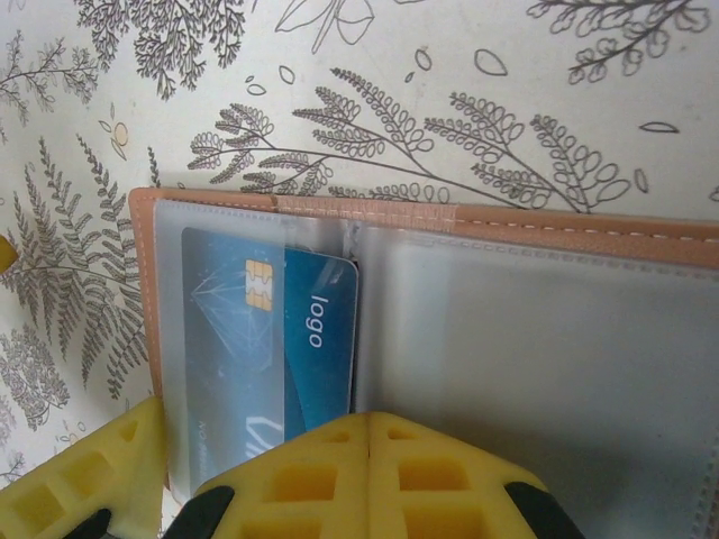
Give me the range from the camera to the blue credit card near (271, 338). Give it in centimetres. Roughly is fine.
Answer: 11
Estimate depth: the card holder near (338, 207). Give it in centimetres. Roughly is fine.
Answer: 10
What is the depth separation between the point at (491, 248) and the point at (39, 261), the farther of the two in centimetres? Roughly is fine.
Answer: 11
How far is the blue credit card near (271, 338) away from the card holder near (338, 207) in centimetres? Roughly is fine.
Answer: 4
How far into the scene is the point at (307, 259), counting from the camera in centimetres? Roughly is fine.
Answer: 10
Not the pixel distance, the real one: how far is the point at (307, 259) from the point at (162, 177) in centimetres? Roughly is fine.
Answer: 6
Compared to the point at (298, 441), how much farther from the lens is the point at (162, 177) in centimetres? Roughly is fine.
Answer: 6
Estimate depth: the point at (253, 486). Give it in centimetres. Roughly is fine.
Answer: 6
